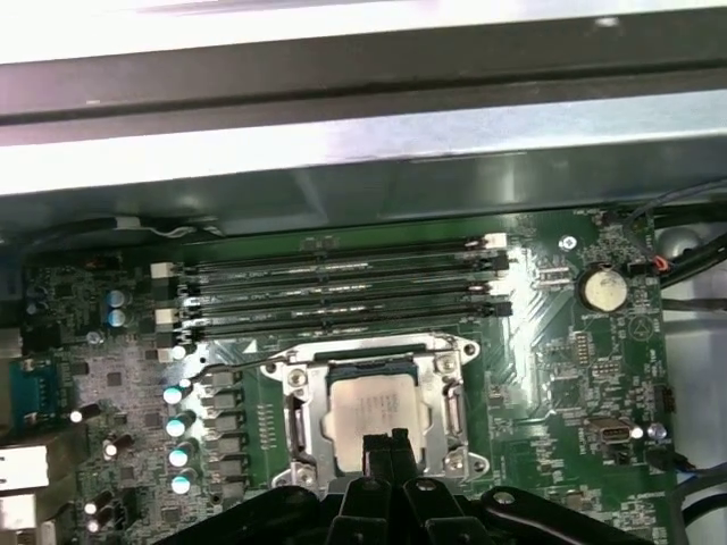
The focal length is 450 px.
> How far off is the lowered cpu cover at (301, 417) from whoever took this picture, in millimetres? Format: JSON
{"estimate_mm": 208}
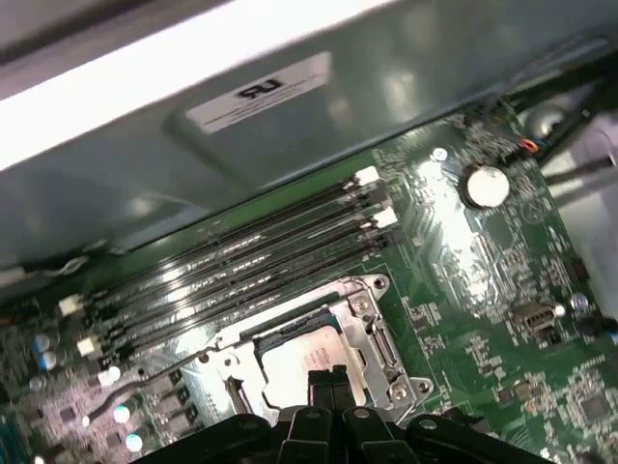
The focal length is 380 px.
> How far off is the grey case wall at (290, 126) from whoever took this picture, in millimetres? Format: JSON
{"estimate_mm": 108}
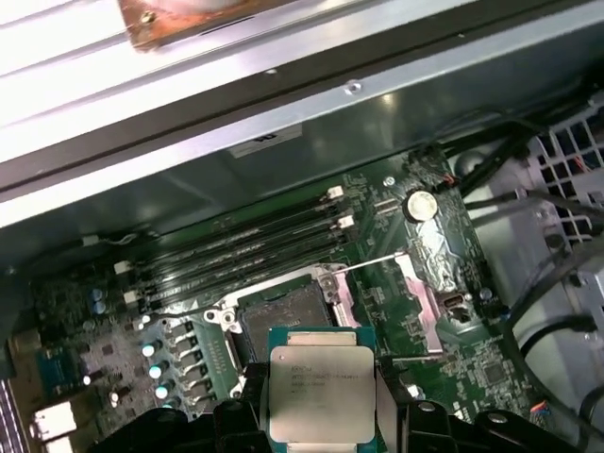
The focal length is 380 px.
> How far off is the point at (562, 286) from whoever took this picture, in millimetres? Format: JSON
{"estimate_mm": 268}
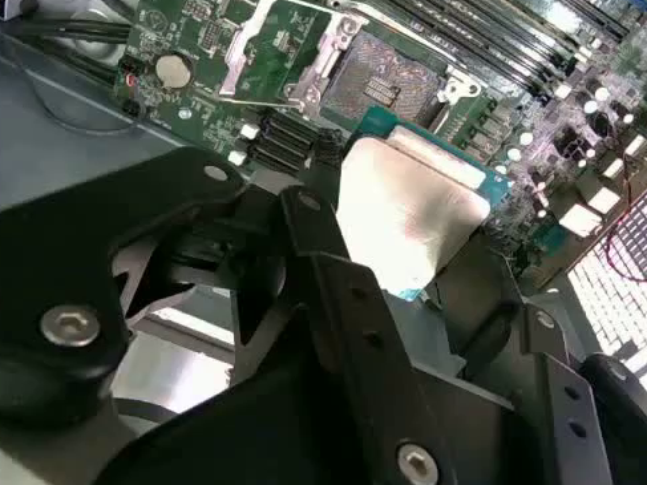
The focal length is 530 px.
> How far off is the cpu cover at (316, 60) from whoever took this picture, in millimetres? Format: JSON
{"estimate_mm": 304}
